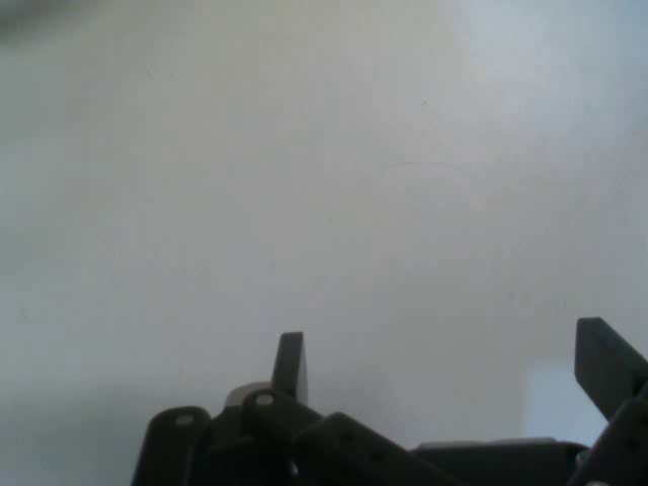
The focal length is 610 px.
**If you measured straight from the spot at (392, 55) to the spot at (378, 297) with a ruler, what would you get?
A) 0.555 meters
B) 0.272 meters
C) 0.133 meters**
C)

**If you measured straight from the spot at (324, 138) to the spot at (294, 130) with a ruler, what would you get? Report lengths in metres.**
0.017 meters.

**If you measured straight from the spot at (185, 303) to the spot at (428, 194) with a ruler, what would you get?
A) 0.142 meters
B) 0.090 meters**
A)

**The spot at (119, 30) closer than 0.6 meters to the lens?
A) Yes
B) No**
A)

**How far from the camera would you say the spot at (185, 303) is?
A) 0.208 meters
B) 0.320 meters
C) 0.493 meters**
B)

**Is the camera more than 0.1 meters away from the spot at (294, 130)?
A) No
B) Yes**
B)

**Please verify whether the lens is less than 0.16 meters from the spot at (428, 194).
A) Yes
B) No**
B)

